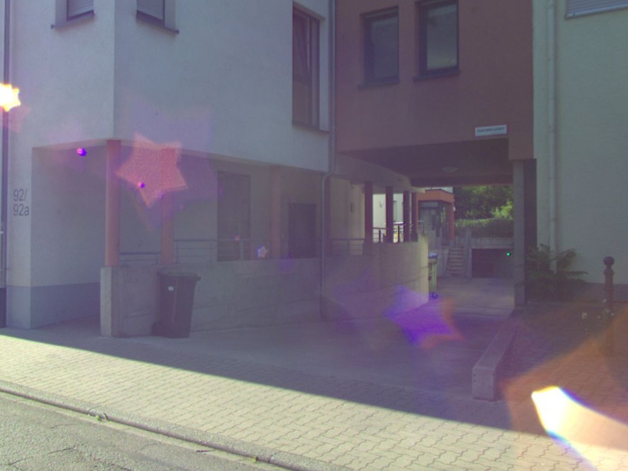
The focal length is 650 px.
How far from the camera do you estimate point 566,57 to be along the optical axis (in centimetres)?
1174

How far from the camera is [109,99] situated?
27.6ft

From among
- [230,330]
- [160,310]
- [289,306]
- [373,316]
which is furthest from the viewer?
[373,316]

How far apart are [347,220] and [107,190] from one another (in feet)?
33.0

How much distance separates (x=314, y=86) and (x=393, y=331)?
565 centimetres

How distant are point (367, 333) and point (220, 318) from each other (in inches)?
185

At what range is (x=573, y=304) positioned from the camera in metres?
11.6

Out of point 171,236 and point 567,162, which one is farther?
point 567,162

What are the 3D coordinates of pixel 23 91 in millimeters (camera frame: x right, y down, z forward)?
(-4414, -2134, 9345)

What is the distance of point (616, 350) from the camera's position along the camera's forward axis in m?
7.66

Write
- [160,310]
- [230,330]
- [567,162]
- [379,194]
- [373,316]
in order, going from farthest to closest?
1. [379,194]
2. [373,316]
3. [567,162]
4. [230,330]
5. [160,310]

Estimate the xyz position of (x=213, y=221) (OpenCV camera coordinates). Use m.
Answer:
(-2.04, -0.27, 13.17)

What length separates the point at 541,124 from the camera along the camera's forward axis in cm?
1190

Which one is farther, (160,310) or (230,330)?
(230,330)

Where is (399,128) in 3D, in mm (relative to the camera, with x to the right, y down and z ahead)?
(1614, -2034, 13127)

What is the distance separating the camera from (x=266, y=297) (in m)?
12.0

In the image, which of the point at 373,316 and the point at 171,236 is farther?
the point at 373,316

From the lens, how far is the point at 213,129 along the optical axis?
1032 centimetres

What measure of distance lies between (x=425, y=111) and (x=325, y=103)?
2.07 meters

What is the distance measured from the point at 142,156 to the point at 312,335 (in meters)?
5.44

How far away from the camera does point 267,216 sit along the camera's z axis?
14953mm

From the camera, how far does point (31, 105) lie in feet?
30.2

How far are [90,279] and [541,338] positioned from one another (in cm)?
666
